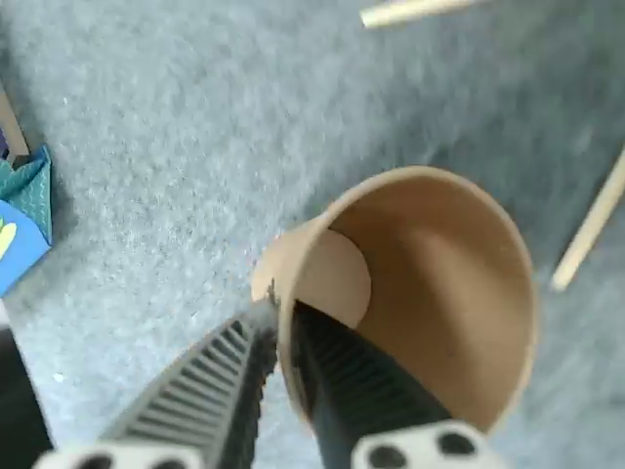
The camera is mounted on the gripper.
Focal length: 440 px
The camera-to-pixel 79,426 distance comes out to 35.1 centimetres.
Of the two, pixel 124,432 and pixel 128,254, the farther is pixel 128,254.
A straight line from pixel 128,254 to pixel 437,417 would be 26.2 centimetres long.
